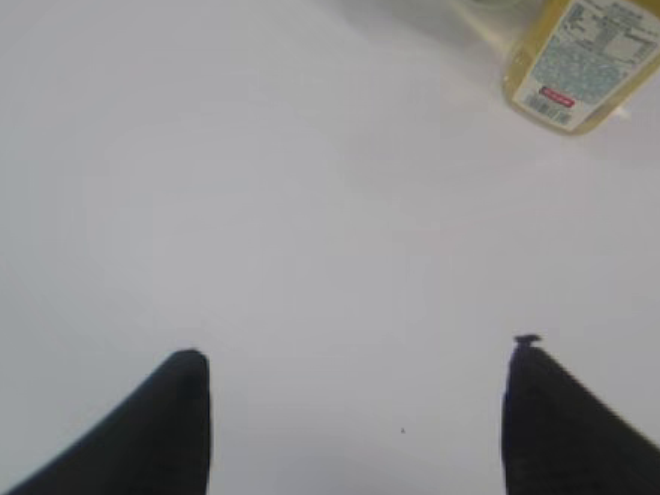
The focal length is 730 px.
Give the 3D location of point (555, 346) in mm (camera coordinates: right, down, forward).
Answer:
(116, 50, 379)

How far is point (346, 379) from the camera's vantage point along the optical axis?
372 mm

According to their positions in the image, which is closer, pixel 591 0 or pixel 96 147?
pixel 591 0

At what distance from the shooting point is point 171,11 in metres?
0.406

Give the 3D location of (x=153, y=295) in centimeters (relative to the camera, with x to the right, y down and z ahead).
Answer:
(-8.9, 2.4, 37.7)

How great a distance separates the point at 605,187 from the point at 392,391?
159 millimetres

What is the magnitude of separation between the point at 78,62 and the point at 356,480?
0.263 m

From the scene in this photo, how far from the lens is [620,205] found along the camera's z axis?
39.4cm

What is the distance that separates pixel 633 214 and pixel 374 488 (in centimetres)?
19.7

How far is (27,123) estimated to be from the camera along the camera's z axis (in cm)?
39.2

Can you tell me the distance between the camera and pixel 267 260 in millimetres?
382

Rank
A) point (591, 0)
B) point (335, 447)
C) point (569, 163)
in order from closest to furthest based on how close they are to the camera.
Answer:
point (591, 0) → point (335, 447) → point (569, 163)

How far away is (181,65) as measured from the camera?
1.312 feet

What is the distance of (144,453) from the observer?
0.089 meters

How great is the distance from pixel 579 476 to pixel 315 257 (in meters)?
0.299

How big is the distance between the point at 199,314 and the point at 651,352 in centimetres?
23.2

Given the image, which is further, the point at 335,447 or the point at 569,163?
the point at 569,163

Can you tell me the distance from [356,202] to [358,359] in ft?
0.268

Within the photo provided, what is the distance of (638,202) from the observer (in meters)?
0.394

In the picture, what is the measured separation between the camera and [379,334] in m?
0.377

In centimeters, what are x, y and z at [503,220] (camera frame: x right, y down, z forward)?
(9.3, -1.4, 39.0)

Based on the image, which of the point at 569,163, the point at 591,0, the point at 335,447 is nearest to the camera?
the point at 591,0
